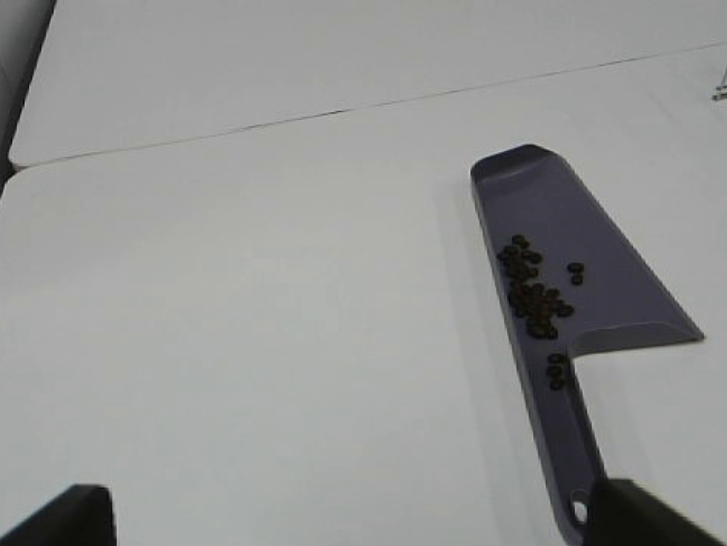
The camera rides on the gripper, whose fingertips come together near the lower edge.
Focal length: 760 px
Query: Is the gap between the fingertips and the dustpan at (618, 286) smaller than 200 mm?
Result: nope
